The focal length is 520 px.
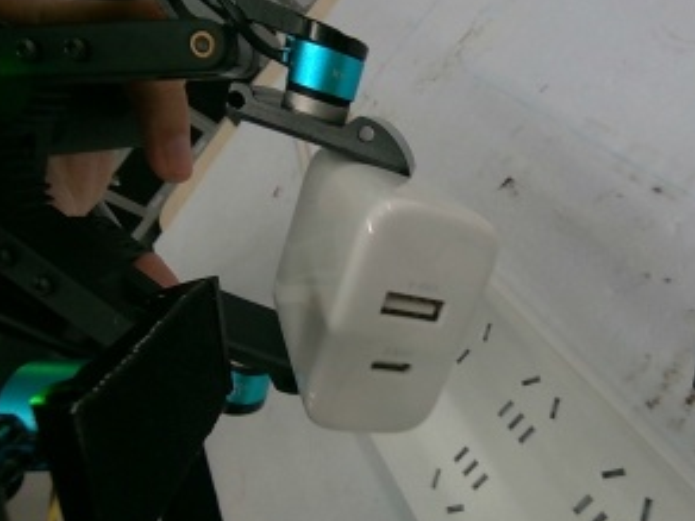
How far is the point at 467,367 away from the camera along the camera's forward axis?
0.208 metres

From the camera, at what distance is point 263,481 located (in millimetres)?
308

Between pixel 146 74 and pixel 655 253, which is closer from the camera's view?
pixel 146 74

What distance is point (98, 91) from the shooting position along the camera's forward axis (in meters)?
0.158

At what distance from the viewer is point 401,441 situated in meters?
0.217

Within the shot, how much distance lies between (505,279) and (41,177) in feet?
0.625

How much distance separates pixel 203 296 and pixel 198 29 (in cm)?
5.1

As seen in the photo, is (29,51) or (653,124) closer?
(29,51)

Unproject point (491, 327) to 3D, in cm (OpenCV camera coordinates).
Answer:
(6.0, 2.7, 20.8)

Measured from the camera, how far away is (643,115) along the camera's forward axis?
226 millimetres

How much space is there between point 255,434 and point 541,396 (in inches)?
7.96

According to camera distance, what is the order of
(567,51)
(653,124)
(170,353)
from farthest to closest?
(567,51) → (653,124) → (170,353)

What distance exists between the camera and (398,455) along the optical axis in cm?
21.6

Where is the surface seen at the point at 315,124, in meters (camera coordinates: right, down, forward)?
(-0.005, -0.023, 0.088)

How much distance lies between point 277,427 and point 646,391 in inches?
8.29

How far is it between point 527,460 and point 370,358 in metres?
0.128

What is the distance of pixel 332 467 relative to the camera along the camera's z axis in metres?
0.276

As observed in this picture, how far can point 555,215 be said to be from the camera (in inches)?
9.40

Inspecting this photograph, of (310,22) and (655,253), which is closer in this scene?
(310,22)

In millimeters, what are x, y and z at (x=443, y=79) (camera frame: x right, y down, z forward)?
(64, -118, 334)

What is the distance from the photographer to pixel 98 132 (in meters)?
0.171

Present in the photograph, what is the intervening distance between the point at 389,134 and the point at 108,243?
7.7 centimetres

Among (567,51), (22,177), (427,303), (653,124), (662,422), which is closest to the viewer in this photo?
(427,303)
